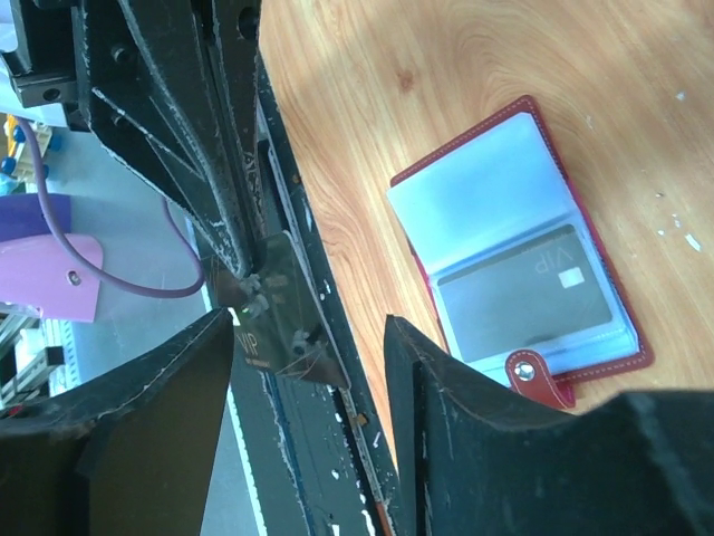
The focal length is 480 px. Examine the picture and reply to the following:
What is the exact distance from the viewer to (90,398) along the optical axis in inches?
3.07

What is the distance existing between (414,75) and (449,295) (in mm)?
153

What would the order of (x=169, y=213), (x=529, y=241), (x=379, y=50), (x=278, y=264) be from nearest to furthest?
1. (x=278, y=264)
2. (x=529, y=241)
3. (x=379, y=50)
4. (x=169, y=213)

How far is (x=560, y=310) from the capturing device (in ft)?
0.848

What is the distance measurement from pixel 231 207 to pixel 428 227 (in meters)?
0.174

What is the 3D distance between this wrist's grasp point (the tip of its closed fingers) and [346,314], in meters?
0.212

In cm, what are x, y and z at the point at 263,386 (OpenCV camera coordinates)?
(-8.0, 10.2, 40.7)

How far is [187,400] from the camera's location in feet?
0.306

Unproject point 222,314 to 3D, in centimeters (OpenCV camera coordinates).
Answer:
(-3.9, 1.3, 13.7)

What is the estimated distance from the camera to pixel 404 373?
10.0 cm

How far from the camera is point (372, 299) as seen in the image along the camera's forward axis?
346mm

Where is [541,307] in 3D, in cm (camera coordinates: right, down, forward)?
(9.9, 2.1, 26.4)

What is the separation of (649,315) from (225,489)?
1.254 ft

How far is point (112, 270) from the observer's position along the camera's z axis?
0.606 meters

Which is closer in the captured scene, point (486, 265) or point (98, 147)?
point (486, 265)

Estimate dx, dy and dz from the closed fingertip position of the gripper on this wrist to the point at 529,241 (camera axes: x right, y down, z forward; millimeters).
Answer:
(110, -32, 121)

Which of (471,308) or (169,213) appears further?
(169,213)

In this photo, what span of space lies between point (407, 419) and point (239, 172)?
0.094 m

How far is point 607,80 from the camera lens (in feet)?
0.840

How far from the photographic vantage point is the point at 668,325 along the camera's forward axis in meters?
0.237

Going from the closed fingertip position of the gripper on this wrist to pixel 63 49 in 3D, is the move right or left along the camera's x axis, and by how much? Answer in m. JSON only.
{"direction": "left", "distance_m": 0.083}

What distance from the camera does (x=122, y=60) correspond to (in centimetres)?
14.6

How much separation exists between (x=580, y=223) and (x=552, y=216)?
0.015 meters

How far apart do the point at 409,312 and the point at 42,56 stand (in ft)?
0.806

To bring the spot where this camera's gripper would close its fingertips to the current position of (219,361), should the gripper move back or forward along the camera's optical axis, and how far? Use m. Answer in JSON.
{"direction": "back", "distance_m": 0.028}

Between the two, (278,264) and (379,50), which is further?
(379,50)

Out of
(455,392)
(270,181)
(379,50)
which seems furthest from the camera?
(270,181)
